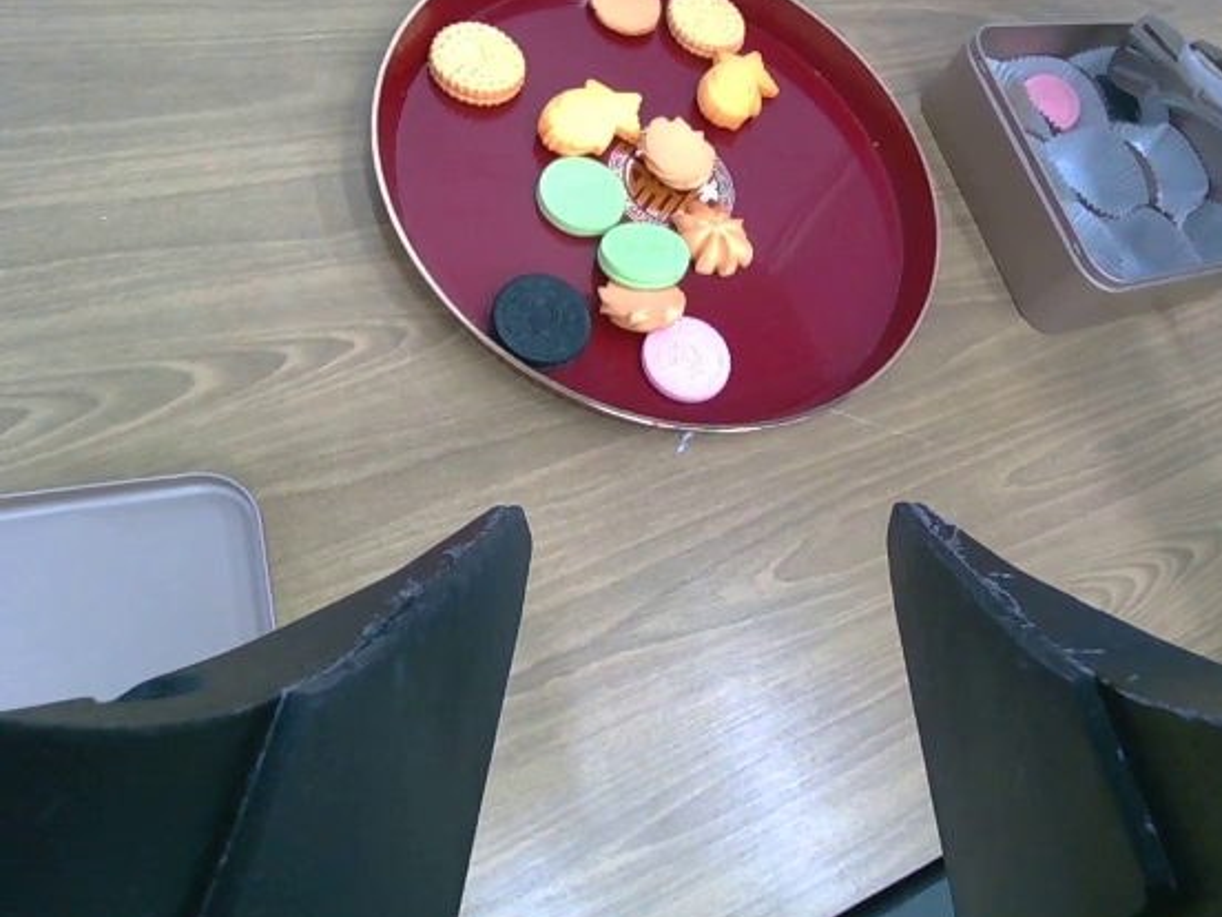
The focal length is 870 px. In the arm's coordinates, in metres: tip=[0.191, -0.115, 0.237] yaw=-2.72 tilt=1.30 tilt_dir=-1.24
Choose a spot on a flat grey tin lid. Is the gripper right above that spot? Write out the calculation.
Flat grey tin lid: pixel (122, 574)
Spot straight below the gripper: (536, 680)
Gap right in the picture ~ -0.152 m
Gap up in the picture ~ 0.031 m
Picture right, in the arm's axes = (cos(yaw), sin(yaw)) = (cos(-2.72), sin(-2.72)) = (-0.912, -0.409)
Picture up, in the arm's axes = (-sin(yaw), cos(yaw)) = (0.409, -0.912)
Move = gap right * picture right + gap up * picture up = -0.152 * (-0.912, -0.409) + 0.031 * (0.409, -0.912) = (0.151, 0.034) m
Target = tip + move = (0.191, -0.115) + (0.151, 0.034) = (0.342, -0.081) m
Length of the move = sqrt(0.151**2 + 0.034**2) = 0.155 m
Lined up (within 0.02 m)? 0.155 >= 0.02, so no
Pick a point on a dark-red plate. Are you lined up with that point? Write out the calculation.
Dark-red plate: pixel (853, 218)
Spot straight below the gripper: (536, 680)
Gap right in the picture ~ 0.160 m
Gap up in the picture ~ 0.259 m
Picture right, in the arm's axes = (cos(yaw), sin(yaw)) = (cos(-2.72), sin(-2.72)) = (-0.912, -0.409)
Picture up, in the arm's axes = (-sin(yaw), cos(yaw)) = (0.409, -0.912)
Move = gap right * picture right + gap up * picture up = 0.160 * (-0.912, -0.409) + 0.259 * (0.409, -0.912) = (-0.040, -0.302) m
Target = tip + move = (0.191, -0.115) + (-0.040, -0.302) = (0.151, -0.417) m
Length of the move = sqrt((-0.040)**2 + (-0.302)**2) = 0.305 m
Lined up (within 0.02 m)? 0.305 >= 0.02, so no
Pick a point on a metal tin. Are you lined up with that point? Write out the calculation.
Metal tin: pixel (990, 160)
Spot straight below the gripper: (536, 680)
Gap right in the picture ~ 0.242 m
Gap up in the picture ~ 0.302 m
Picture right, in the arm's axes = (cos(yaw), sin(yaw)) = (cos(-2.72), sin(-2.72)) = (-0.912, -0.409)
Picture up, in the arm's axes = (-sin(yaw), cos(yaw)) = (0.409, -0.912)
Move = gap right * picture right + gap up * picture up = 0.242 * (-0.912, -0.409) + 0.302 * (0.409, -0.912) = (-0.097, -0.374) m
Target = tip + move = (0.191, -0.115) + (-0.097, -0.374) = (0.094, -0.489) m
Length of the move = sqrt((-0.097)**2 + (-0.374)**2) = 0.386 m
Lined up (within 0.02 m)? 0.386 >= 0.02, so no
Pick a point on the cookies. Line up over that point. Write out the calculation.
Cookies: pixel (645, 251)
Spot straight below the gripper: (536, 680)
Gap right in the picture ~ 0.036 m
Gap up in the picture ~ 0.202 m
Picture right, in the arm's axes = (cos(yaw), sin(yaw)) = (cos(-2.72), sin(-2.72)) = (-0.912, -0.409)
Picture up, in the arm's axes = (-sin(yaw), cos(yaw)) = (0.409, -0.912)
Move = gap right * picture right + gap up * picture up = 0.036 * (-0.912, -0.409) + 0.202 * (0.409, -0.912) = (0.050, -0.199) m
Target = tip + move = (0.191, -0.115) + (0.050, -0.199) = (0.241, -0.314) m
Length of the move = sqrt(0.050**2 + (-0.199)**2) = 0.205 m
Lined up to begin with (within 0.02 m)? 0.205 >= 0.02, so no
